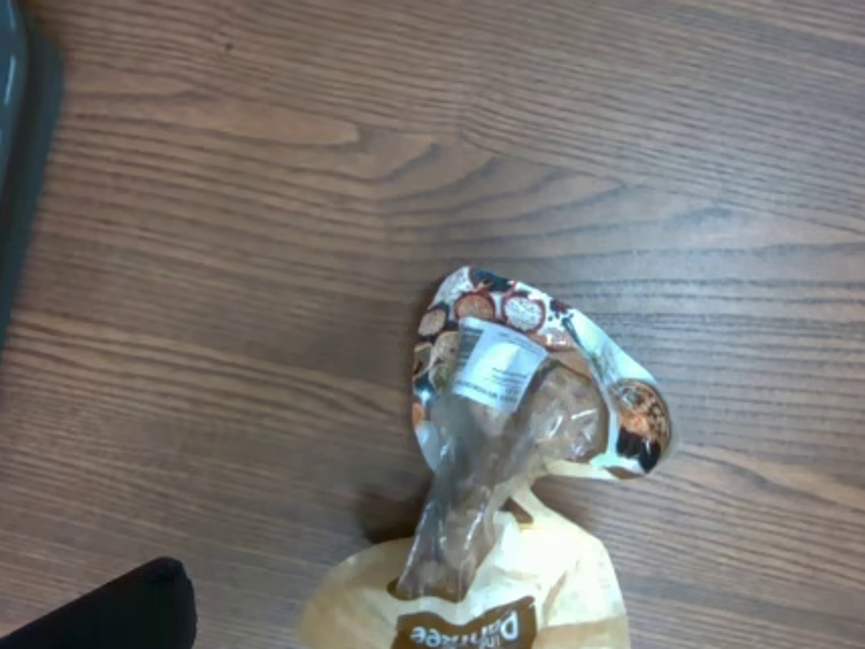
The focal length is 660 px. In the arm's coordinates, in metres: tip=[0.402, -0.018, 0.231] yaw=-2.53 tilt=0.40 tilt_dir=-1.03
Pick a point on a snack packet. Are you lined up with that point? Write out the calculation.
Snack packet: pixel (467, 619)
Spot straight below the gripper: (514, 419)
Error right in the picture ~ -0.020 m
Error up in the picture ~ -0.090 m
Picture right, in the arm's axes = (cos(yaw), sin(yaw)) = (cos(-2.53), sin(-2.53)) = (-0.819, -0.574)
Picture up, in the arm's axes = (-sin(yaw), cos(yaw)) = (0.574, -0.819)
Move = error right * picture right + error up * picture up = -0.020 * (-0.819, -0.574) + (-0.090) * (0.574, -0.819) = (-0.035, 0.085) m
Target = tip + move = (0.402, -0.018) + (-0.035, 0.085) = (0.367, 0.067) m
Distance to move = sqrt((-0.035)**2 + 0.085**2) = 0.092 m
Lined up (within 0.02 m)? 0.092 >= 0.02, so no
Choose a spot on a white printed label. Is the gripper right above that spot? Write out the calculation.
White printed label: pixel (498, 362)
Spot straight below the gripper: (514, 419)
Error right in the picture ~ -0.008 m
Error up in the picture ~ 0.024 m
Picture right, in the arm's axes = (cos(yaw), sin(yaw)) = (cos(-2.53), sin(-2.53)) = (-0.819, -0.574)
Picture up, in the arm's axes = (-sin(yaw), cos(yaw)) = (0.574, -0.819)
Move = error right * picture right + error up * picture up = -0.008 * (-0.819, -0.574) + 0.024 * (0.574, -0.819) = (0.020, -0.015) m
Target = tip + move = (0.402, -0.018) + (0.020, -0.015) = (0.422, -0.033) m
Distance to move = sqrt(0.020**2 + (-0.015)**2) = 0.025 m
Lined up (within 0.02 m)? 0.025 >= 0.02, so no
